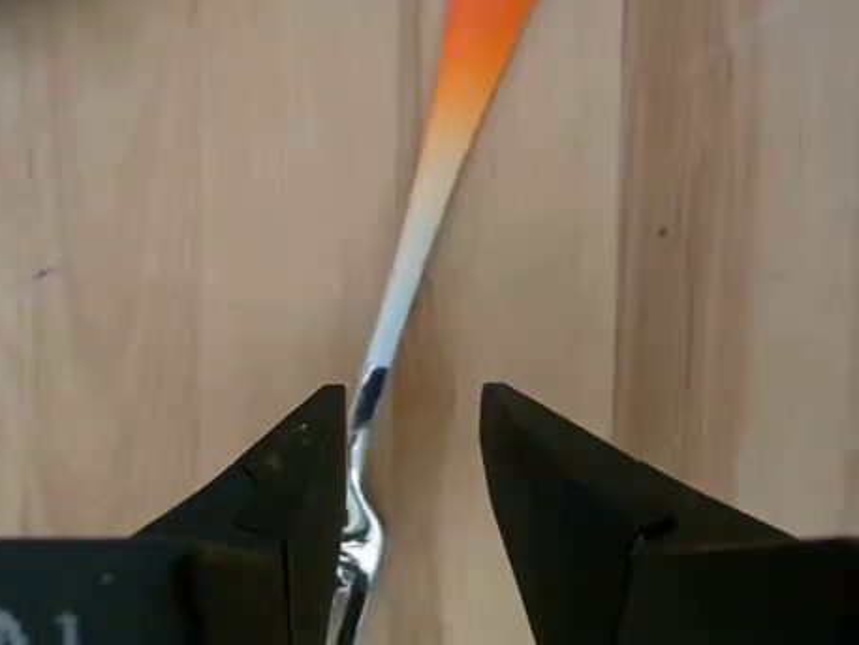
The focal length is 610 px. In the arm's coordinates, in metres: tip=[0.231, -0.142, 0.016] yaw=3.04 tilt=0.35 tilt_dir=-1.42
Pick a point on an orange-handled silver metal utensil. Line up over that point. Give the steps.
Orange-handled silver metal utensil: pixel (427, 213)
Going straight down, the gripper lands at: (409, 392)
Gap right in the image ≈ 0.004 m
Gap up in the image ≈ 0.042 m
Image right, in the arm's axes = (cos(yaw), sin(yaw)) = (cos(3.04), sin(3.04)) = (-0.995, 0.101)
Image up, in the arm's axes = (-sin(yaw), cos(yaw)) = (-0.101, -0.995)
Move = gap right * image right + gap up * image up = 0.004 * (-0.995, 0.101) + 0.042 * (-0.101, -0.995) = (-0.008, -0.041) m
Goal = tip + move = (0.231, -0.142) + (-0.008, -0.041) = (0.223, -0.183) m
Distance to move = sqrt((-0.008)^2 + (-0.041)^2) = 0.042 m
Lined up before the move (within 0.02 m)? 0.042 >= 0.02, so no
